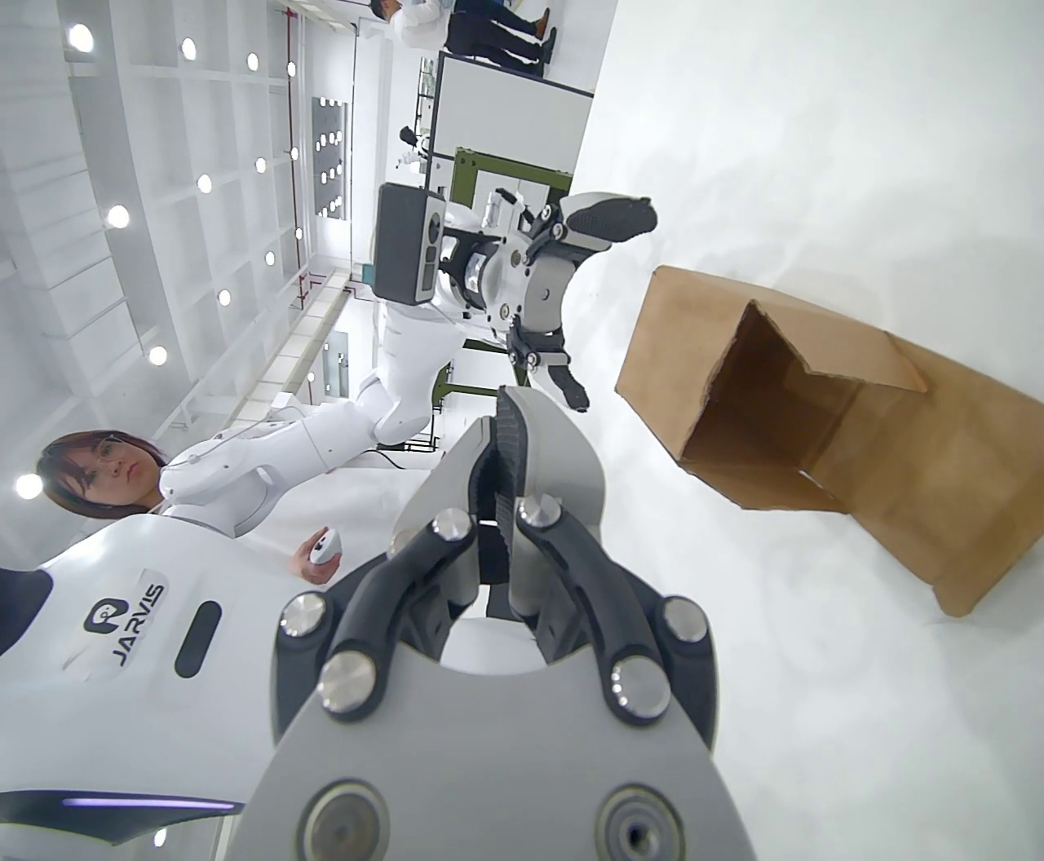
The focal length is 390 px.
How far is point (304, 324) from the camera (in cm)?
587.4
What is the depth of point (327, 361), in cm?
564.9
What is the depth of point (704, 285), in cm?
18.1
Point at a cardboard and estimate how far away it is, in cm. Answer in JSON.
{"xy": [785, 402], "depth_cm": 21.6}
